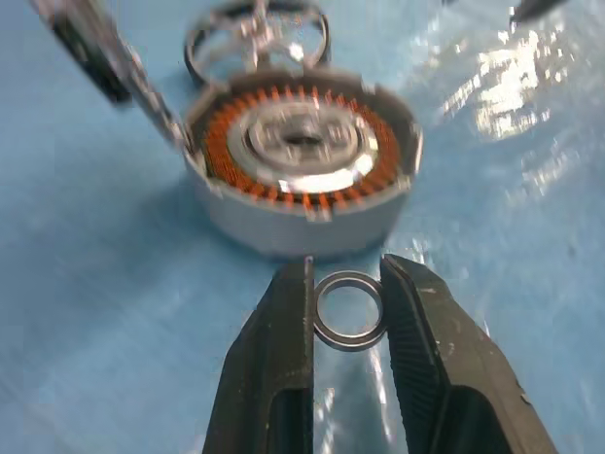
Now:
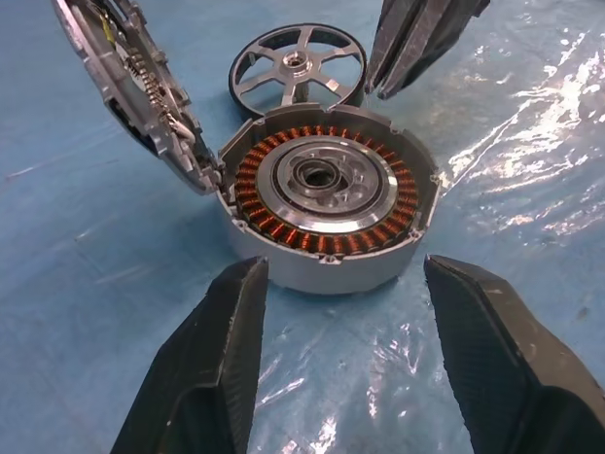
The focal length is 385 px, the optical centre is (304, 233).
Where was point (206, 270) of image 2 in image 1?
[180, 247]
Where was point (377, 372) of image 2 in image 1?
hidden
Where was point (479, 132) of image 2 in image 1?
[445, 94]
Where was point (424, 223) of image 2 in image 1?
[411, 174]
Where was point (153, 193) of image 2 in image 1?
[111, 174]
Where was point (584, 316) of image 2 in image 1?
[572, 255]
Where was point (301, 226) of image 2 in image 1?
[282, 186]
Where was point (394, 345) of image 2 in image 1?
hidden
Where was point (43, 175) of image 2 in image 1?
out of view
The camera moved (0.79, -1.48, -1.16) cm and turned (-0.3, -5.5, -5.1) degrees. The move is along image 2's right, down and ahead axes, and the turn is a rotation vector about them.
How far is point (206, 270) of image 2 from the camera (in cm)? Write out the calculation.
Match in image 1: (180, 247)
Lens distortion: small
Without the rotation = (180, 247) rotated by (0.3, 5.5, 5.1) degrees = (219, 235)
Parallax in y = 235 - 270 = -35 px
Pixels from centre = 235 - 233 = 2 px
Depth = (focal length × move down - pixels from centre × move ahead) / parallax = (385 × (-1.48) - 2 × (-1.16)) / (-35) = (-569.8 - (-2.32)) / (-35) = -567.48 / (-35) = 16.2 cm
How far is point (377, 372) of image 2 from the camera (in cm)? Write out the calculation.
Match in image 1: hidden, so can't triangulate
Depth ≈ 13.6 cm
